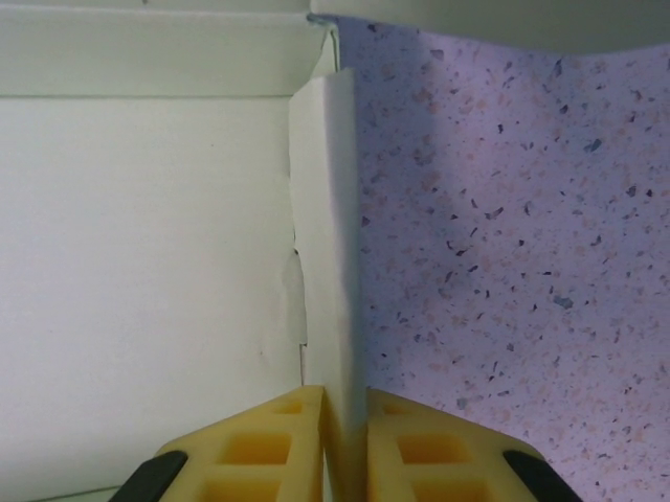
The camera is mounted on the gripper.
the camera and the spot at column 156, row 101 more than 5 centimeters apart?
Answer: yes
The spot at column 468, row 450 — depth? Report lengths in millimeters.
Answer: Depth: 65 millimeters.
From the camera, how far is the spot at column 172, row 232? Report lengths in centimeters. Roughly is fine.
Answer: Roughly 10 centimeters.
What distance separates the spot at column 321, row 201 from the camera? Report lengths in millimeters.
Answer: Around 79 millimeters.
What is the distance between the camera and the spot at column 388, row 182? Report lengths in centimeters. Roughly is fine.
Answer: Roughly 11 centimeters.
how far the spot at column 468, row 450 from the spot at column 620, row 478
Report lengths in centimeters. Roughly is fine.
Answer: Approximately 13 centimeters.
